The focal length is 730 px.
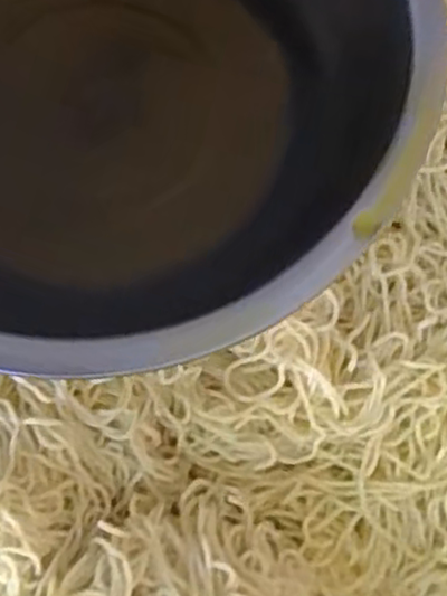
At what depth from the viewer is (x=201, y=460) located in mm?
437

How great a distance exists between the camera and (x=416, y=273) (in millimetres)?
441

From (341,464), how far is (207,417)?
0.246ft

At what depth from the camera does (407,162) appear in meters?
0.271

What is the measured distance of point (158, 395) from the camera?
16.75 inches

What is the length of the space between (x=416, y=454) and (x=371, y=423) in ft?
0.092

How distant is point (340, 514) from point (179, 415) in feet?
0.325

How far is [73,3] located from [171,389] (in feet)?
0.745

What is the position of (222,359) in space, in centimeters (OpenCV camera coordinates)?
(-0.2, 3.2, 43.9)

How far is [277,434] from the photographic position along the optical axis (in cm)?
42.7

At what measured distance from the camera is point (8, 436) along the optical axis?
40.0 centimetres

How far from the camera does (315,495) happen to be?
0.431 metres

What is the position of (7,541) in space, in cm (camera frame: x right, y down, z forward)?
(-10.9, 11.7, 38.8)

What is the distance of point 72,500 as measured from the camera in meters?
0.413

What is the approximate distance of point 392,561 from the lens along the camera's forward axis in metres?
0.442

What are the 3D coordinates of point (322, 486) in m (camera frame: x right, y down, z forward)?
(0.050, 0.096, 0.430)

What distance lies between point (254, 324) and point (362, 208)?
0.197 feet
